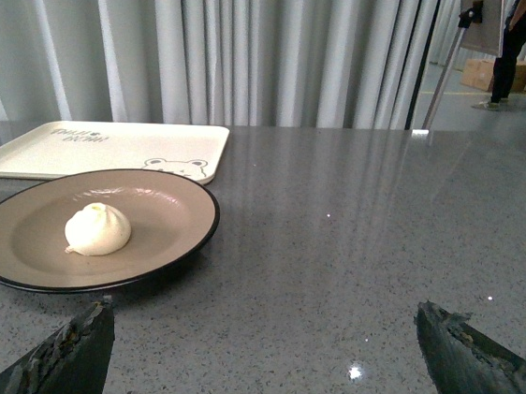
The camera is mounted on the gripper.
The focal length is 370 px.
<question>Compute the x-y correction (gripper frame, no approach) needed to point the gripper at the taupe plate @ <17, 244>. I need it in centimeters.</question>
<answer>Left: 19.8 centimetres and down: 11.0 centimetres.</answer>
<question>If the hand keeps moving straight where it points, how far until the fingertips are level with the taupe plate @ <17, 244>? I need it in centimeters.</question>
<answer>Approx. 20.5 centimetres.</answer>
